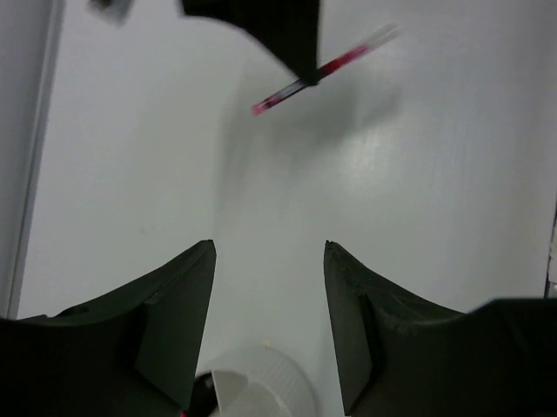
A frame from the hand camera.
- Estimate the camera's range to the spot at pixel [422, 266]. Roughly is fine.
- Approximately 37 cm
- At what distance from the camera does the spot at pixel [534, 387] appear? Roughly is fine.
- Approximately 3 cm
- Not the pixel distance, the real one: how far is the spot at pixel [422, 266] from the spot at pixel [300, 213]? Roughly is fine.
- Approximately 15 cm
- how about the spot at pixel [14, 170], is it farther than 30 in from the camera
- No
